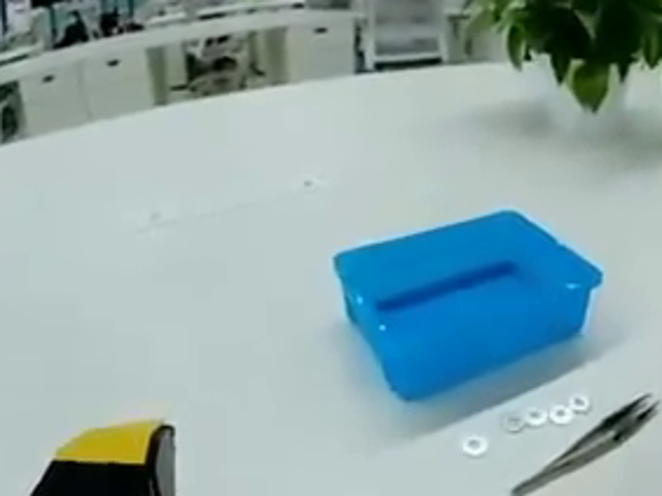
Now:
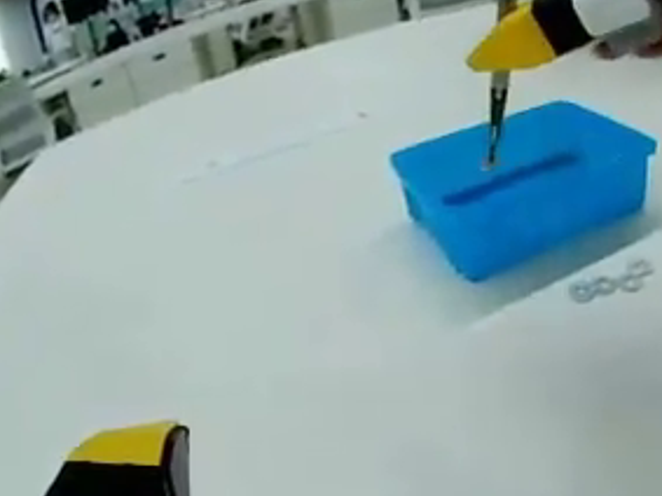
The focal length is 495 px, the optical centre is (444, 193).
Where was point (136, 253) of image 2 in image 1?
[69, 306]
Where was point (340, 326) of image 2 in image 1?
[273, 431]
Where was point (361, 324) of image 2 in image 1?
[294, 432]
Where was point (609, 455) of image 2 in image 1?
out of view
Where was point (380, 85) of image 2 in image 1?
[328, 150]
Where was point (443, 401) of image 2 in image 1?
out of view
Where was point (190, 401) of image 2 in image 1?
hidden
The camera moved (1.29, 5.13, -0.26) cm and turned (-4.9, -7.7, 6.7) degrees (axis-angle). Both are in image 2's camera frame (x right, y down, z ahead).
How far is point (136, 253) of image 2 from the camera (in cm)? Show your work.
In image 1: (69, 306)
Lens distortion: too large to triangulate
Depth ≈ 40.6 cm
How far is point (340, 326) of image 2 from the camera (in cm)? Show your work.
In image 1: (273, 431)
Lens distortion: too large to triangulate
Depth ≈ 29.6 cm
